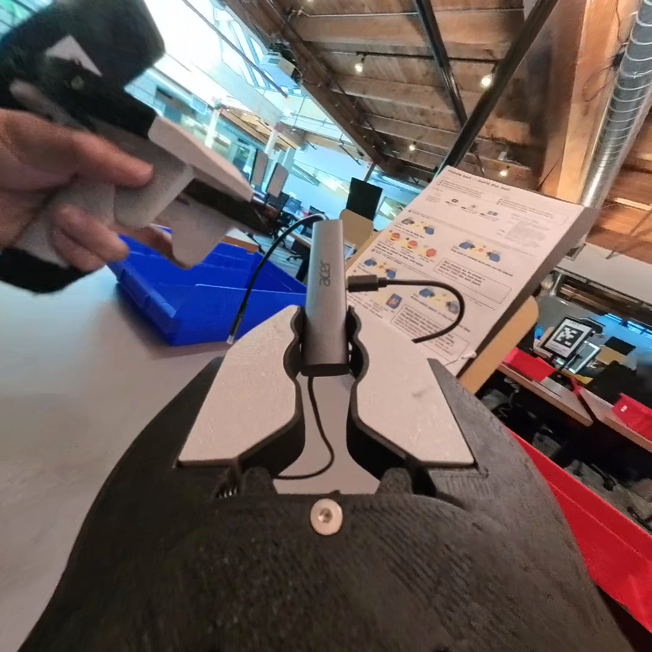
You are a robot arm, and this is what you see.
<question>i need the depth for the grey table @ (70, 370)</question>
<answer>The grey table @ (70, 370) sits 27.2 centimetres from the camera.</answer>
<question>Find out if the grey hub @ (324, 268) is farther than 20 centimetres from the camera</question>
<answer>No.</answer>
<question>Of the leaning instruction board @ (494, 247) and the blue bin @ (204, 292), which is a longer way from the camera?</question>
<answer>Given the leaning instruction board @ (494, 247) and the blue bin @ (204, 292), the farther one from the lens is the leaning instruction board.</answer>
<question>Which is nearest the camera out of the surface at (67, 12) and the surface at (295, 87)?</question>
<answer>Comparing the surface at (67, 12) and the surface at (295, 87), the smaller distance from the camera belongs to the surface at (67, 12).</answer>
